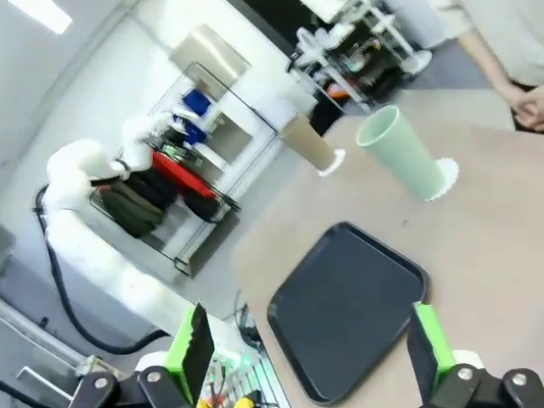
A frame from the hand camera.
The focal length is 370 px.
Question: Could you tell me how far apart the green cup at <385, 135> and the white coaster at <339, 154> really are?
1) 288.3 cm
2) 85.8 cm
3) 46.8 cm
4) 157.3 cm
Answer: 3) 46.8 cm

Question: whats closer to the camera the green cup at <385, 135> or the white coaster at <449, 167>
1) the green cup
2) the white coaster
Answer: 1) the green cup

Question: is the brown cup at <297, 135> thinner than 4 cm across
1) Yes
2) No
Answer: 2) No

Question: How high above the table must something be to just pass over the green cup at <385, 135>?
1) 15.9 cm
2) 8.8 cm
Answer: 1) 15.9 cm

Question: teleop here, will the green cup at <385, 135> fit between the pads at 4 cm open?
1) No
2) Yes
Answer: 1) No

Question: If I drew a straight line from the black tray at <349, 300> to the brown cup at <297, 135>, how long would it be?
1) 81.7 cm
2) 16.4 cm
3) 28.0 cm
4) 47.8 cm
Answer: 4) 47.8 cm

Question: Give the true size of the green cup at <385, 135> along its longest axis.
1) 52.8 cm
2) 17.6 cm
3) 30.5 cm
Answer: 2) 17.6 cm

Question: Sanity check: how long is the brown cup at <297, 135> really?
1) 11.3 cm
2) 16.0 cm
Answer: 2) 16.0 cm

